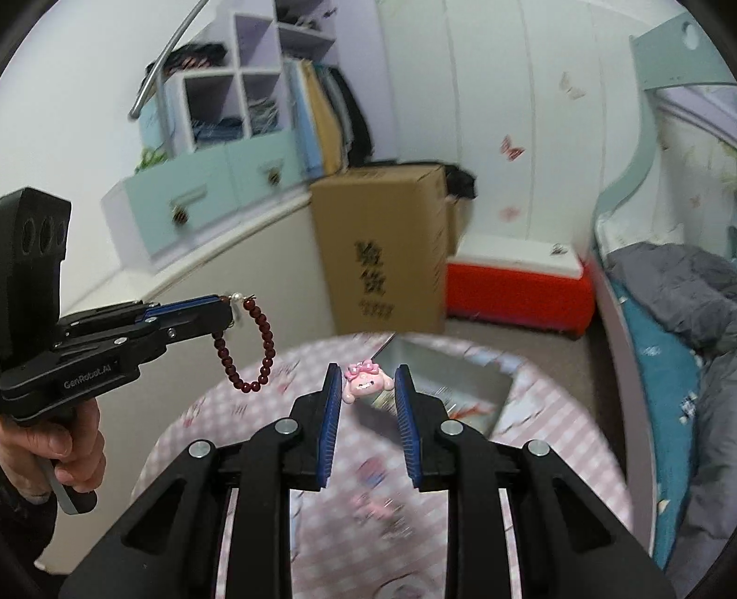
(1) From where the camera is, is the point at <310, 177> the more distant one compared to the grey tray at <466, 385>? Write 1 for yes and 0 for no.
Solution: 1
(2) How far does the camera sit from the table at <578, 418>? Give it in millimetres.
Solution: 244 millimetres from the camera.
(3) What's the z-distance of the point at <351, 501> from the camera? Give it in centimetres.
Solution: The point at <351, 501> sits about 22.7 centimetres away.
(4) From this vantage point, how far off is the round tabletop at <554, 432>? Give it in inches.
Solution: The depth is 9.5 inches.
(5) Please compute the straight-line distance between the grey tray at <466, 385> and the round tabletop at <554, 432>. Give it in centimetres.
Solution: Just about 12.0 centimetres.
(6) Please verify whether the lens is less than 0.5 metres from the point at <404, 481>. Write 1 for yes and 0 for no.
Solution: 1
